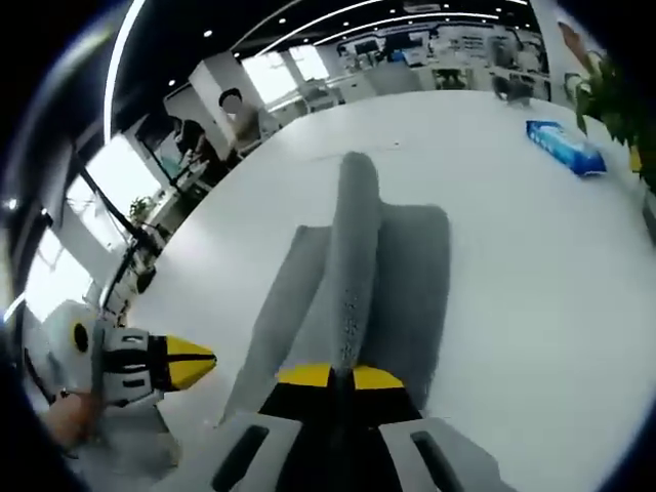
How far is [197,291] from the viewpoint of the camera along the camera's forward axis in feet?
1.018

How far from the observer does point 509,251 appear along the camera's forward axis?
0.514 ft

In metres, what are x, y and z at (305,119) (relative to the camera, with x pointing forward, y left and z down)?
(0.909, 0.152, -0.700)

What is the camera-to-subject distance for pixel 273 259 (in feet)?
0.912

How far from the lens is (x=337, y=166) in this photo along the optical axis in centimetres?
38.3

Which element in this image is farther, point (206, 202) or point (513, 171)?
point (206, 202)

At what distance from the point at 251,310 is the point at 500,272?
0.264 meters

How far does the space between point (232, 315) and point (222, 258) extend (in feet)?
0.439

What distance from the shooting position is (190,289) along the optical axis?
0.326 metres

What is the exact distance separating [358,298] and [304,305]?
0.104 metres

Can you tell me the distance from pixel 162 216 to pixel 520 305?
2.270m

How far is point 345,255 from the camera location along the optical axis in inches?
5.06

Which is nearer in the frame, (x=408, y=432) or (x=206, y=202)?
(x=408, y=432)

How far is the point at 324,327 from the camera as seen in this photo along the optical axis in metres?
0.184

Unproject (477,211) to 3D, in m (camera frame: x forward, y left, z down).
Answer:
(0.200, -0.156, -0.053)

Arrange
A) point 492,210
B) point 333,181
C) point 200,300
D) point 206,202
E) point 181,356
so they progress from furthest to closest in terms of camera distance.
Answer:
1. point 206,202
2. point 333,181
3. point 200,300
4. point 492,210
5. point 181,356

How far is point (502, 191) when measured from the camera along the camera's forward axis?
0.661ft

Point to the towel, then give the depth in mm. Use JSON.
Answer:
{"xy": [354, 267], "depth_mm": 125}
